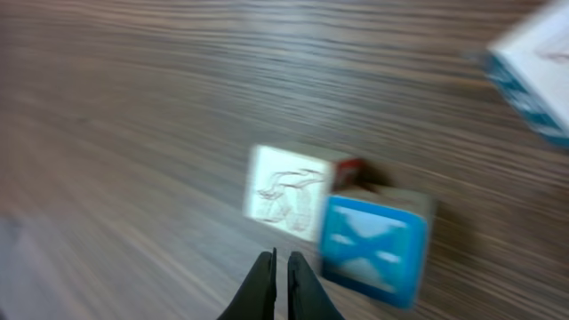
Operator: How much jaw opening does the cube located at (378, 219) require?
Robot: approx. 0.031 meters
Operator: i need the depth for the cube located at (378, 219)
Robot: approx. 0.085 meters
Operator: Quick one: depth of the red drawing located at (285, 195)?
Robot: approx. 0.102 meters
